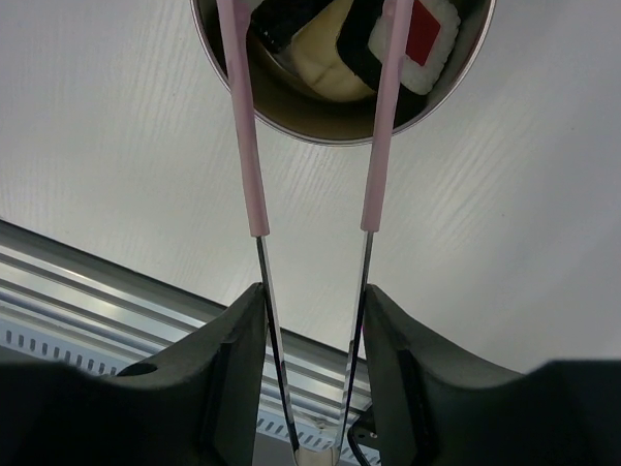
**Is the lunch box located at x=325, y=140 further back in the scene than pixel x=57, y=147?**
nope

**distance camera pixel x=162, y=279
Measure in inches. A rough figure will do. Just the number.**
13

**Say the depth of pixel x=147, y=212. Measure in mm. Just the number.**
291

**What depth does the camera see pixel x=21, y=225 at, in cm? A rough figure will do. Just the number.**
31

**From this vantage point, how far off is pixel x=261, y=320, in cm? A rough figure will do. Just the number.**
13

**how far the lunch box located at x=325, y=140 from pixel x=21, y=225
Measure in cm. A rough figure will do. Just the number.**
26

